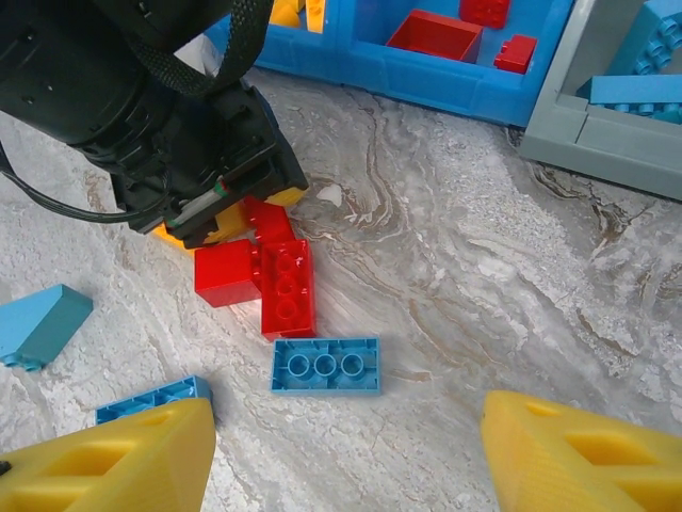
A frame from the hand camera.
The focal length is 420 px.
Is the gripper going to be short of the light blue brick at pixel (325, 366) even after moving 0.07m in the direction it points?
a. No b. Yes
b
Looking down from my wrist, is the light blue brick at pixel (325, 366) off to my left?
a. Yes b. No
a
